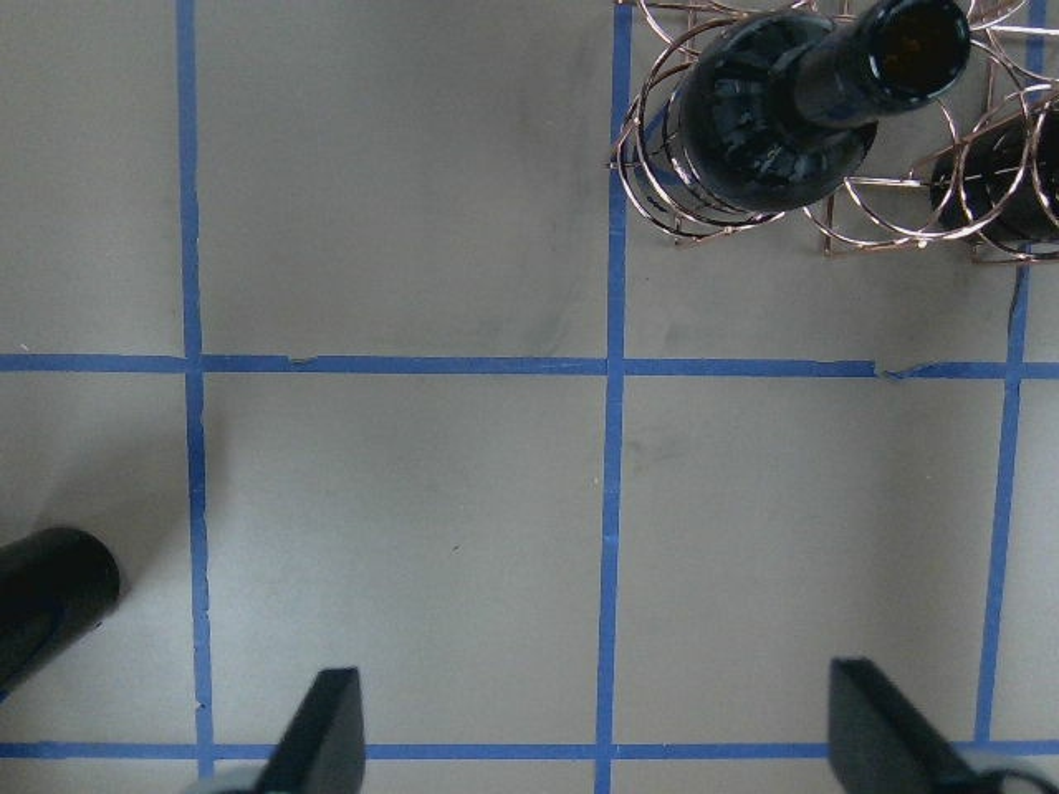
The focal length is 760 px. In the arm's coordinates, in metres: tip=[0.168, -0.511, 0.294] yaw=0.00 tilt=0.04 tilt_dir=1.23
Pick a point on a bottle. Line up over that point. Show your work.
Bottle: pixel (766, 124)
Where the gripper would land: (548, 470)
Gap right in the image ≈ 0.068 m
Gap up in the image ≈ 0.143 m
Image right, in the arm's axes = (cos(yaw), sin(yaw)) = (cos(0.00), sin(0.00)) = (1.000, 0.000)
Image up, in the arm's axes = (-sin(yaw), cos(yaw)) = (0.000, 1.000)
Move = gap right × image right + gap up × image up = 0.068 × (1.000, 0.000) + 0.143 × (0.000, 1.000) = (0.068, 0.143) m
Goal = tip + move = (0.168, -0.511) + (0.068, 0.143) = (0.236, -0.368) m
Distance to move = √(0.068² + 0.143²) = 0.158 m
Lined up before the move (within 0.02 m)? 0.158 ≥ 0.02, so no
